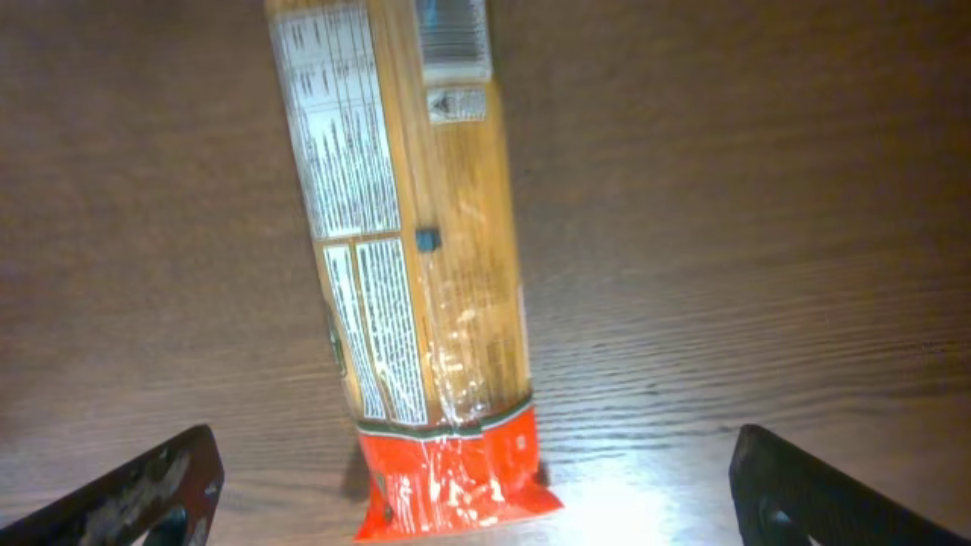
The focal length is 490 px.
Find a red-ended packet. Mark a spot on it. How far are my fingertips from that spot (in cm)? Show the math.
Where the fingertips would meet: at (480, 452), depth ≈ 9.5 cm
Red-ended packet: at (383, 59), depth ≈ 18.0 cm
Ahead = object depth − fingertip depth = 18.0 − 9.5 = 8.5 cm
Right of the fingertips ≈ -3.6 cm
Down from the fingertips ≈ -11.3 cm
Distance = √(ahead² + right² + down²) = √(8.5² + (-3.6)² + (-11.3)²) = 14.6 cm
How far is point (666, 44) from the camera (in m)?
0.214
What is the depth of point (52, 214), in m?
0.215
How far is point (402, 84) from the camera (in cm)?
18.2
